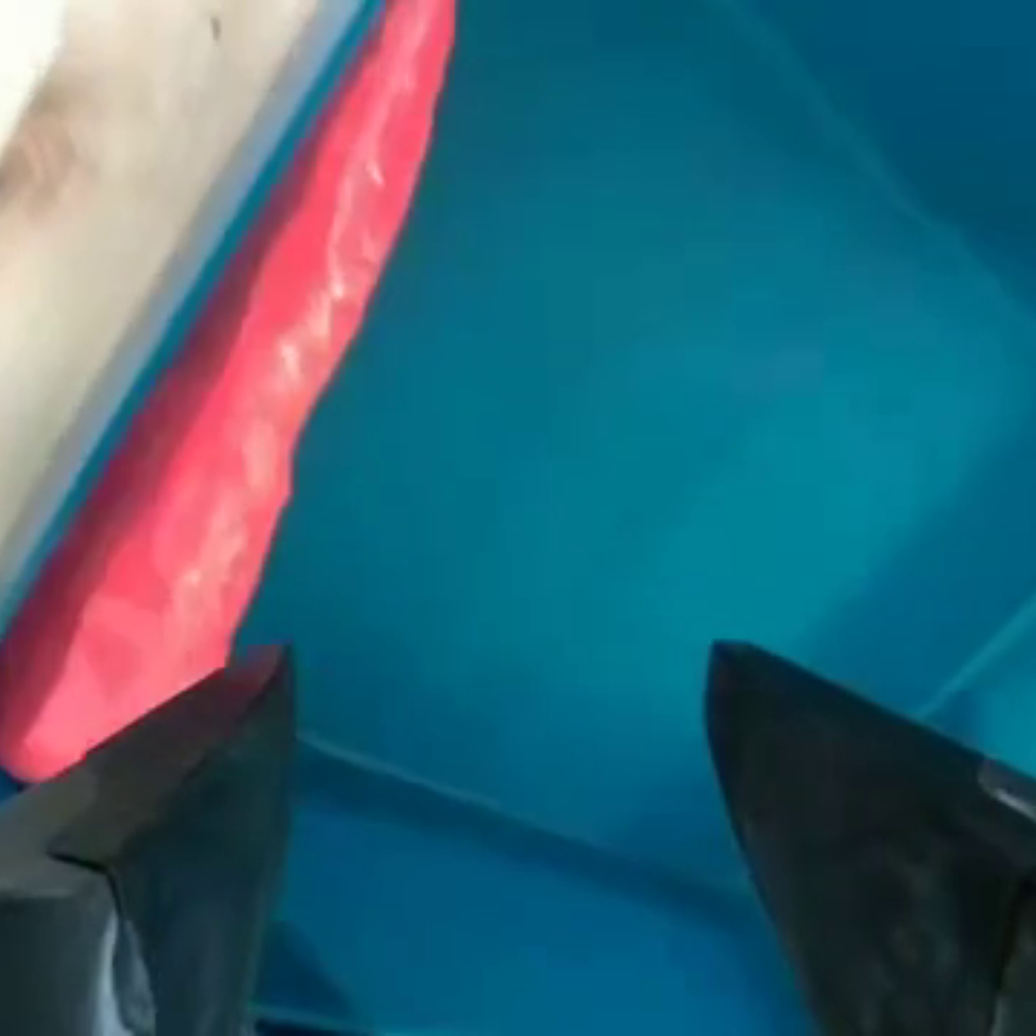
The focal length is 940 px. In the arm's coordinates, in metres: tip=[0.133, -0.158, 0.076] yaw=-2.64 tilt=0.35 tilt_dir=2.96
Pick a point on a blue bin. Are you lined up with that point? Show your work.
Blue bin: pixel (697, 433)
Where the gripper would land: (349, 397)
Gap right in the picture ≈ 0.077 m
Gap up in the picture ≈ -0.017 m
Picture right, in the arm's axes = (cos(yaw), sin(yaw)) = (cos(-2.64), sin(-2.64)) = (-0.877, -0.481)
Picture up, in the arm's axes = (-sin(yaw), cos(yaw)) = (0.481, -0.877)
Move = gap right × picture right + gap up × picture up = 0.077 × (-0.877, -0.481) + (-0.017) × (0.481, -0.877) = (-0.076, -0.022) m
Goal = tip + move = (0.133, -0.158) + (-0.076, -0.022) = (0.057, -0.180) m
Distance to move = √((-0.076)² + (-0.022)²) = 0.079 m
Lined up (within 0.02 m)? 0.079 ≥ 0.02, so no
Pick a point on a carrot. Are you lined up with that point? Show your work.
Carrot: pixel (240, 433)
Where the gripper would land: (349, 397)
Gap right in the picture ≈ -0.023 m
Gap up in the picture ≈ 0.012 m (as if seen from straight overhead; perspective puts the point's pixel below the landing spot)
Picture right, in the arm's axes = (cos(yaw), sin(yaw)) = (cos(-2.64), sin(-2.64)) = (-0.877, -0.481)
Picture up, in the arm's axes = (-sin(yaw), cos(yaw)) = (0.481, -0.877)
Move = gap right × picture right + gap up × picture up = -0.023 × (-0.877, -0.481) + 0.012 × (0.481, -0.877) = (0.026, 0.001) m
Goal = tip + move = (0.133, -0.158) + (0.026, 0.001) = (0.159, -0.157) m
Distance to move = √(0.026² + 0.001²) = 0.026 m
Lined up (within 0.02 m)? 0.026 ≥ 0.02, so no
